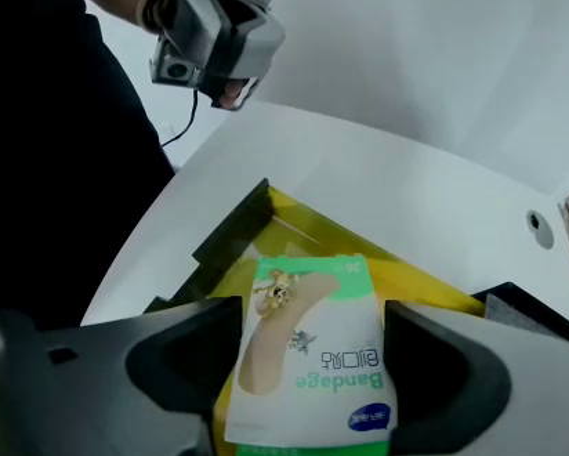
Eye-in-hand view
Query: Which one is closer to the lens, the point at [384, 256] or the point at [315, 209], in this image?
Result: The point at [384, 256].
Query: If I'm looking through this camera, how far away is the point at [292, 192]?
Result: Roughly 22.5 cm.
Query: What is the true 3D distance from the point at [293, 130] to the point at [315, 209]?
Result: Roughly 13.2 cm.
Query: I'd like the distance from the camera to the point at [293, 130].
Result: Roughly 27.2 cm.
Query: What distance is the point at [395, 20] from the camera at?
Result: Roughly 18.7 cm.
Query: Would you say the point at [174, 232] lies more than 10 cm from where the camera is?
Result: Yes.
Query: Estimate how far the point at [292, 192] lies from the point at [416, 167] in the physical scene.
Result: Roughly 17.2 cm.
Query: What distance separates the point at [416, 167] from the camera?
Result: Roughly 23.5 cm.
